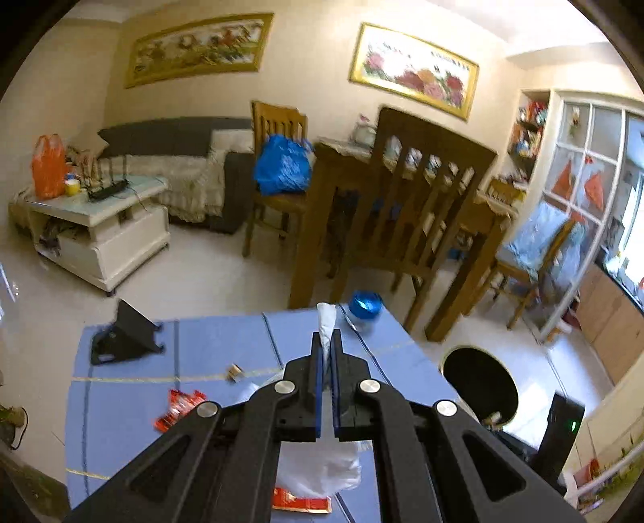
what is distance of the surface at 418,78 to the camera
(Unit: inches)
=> 62.1 inches
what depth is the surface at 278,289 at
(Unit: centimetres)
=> 125.4 centimetres
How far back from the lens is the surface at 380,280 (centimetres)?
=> 153.6 centimetres
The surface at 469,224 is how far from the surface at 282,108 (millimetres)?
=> 1181 millimetres
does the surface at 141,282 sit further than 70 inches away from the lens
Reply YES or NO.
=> NO
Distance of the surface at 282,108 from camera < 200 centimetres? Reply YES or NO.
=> YES
